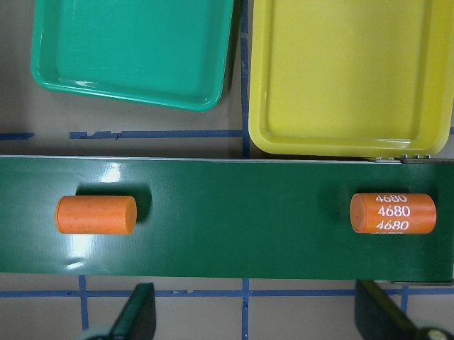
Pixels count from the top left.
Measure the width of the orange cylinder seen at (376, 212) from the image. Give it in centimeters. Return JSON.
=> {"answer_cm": 4.5}
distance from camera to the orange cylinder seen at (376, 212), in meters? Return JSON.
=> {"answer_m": 0.371}
